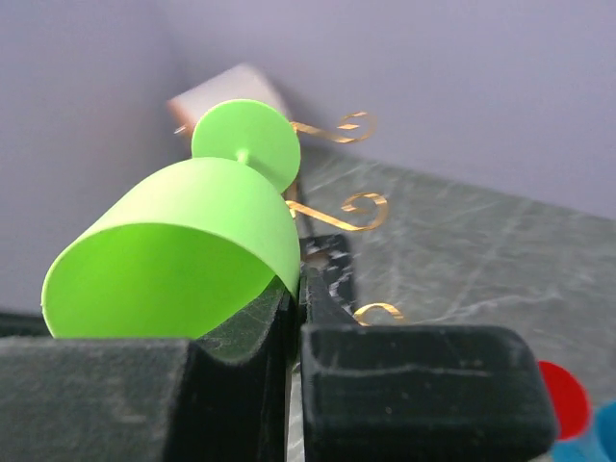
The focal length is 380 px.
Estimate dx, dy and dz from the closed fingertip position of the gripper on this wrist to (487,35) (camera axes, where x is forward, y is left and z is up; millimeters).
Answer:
(397, -254, 299)

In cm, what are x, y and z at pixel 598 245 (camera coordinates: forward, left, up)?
(68.5, -51.8, -3.2)

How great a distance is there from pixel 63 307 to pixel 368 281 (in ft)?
2.069

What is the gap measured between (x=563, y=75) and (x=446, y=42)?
175mm

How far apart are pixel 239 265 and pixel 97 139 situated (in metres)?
0.747

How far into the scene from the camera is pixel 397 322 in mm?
665

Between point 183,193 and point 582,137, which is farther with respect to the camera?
point 582,137

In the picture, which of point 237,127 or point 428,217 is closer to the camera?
point 237,127

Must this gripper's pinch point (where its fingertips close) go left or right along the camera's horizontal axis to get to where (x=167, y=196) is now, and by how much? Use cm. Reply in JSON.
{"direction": "left", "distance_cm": 4.2}

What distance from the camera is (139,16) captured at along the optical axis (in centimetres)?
77.3

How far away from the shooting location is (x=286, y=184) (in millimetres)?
263

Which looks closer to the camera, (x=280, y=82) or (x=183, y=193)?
(x=183, y=193)

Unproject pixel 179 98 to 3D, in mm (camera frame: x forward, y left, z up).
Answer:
(718, 259, 247)

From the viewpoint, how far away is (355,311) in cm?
67.1

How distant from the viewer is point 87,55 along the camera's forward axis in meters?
0.703

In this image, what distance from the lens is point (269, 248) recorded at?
0.389 ft

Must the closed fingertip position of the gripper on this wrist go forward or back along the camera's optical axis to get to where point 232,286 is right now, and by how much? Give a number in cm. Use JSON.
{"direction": "forward", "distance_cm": 2.5}

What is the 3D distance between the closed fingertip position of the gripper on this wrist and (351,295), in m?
0.554

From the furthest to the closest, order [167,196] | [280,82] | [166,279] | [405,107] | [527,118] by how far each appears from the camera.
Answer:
[280,82] → [405,107] → [527,118] → [166,279] → [167,196]

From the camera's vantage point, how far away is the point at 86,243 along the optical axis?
0.398 ft

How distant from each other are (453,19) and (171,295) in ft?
1.892

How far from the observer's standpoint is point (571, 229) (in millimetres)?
711

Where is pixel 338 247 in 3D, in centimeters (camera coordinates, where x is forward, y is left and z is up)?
(74.8, -4.5, -3.9)

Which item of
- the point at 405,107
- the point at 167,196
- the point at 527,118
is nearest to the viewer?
the point at 167,196

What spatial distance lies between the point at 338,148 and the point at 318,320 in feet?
2.839

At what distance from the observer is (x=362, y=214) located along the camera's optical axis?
2.646 feet

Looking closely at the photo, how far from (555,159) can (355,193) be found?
384 mm
